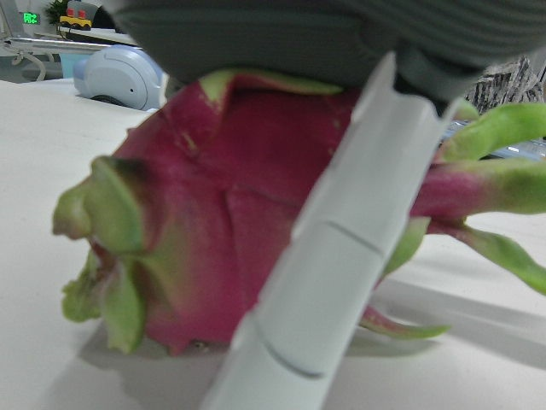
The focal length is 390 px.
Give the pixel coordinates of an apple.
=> Not found
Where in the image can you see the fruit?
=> (214, 248)
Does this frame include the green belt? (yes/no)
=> No
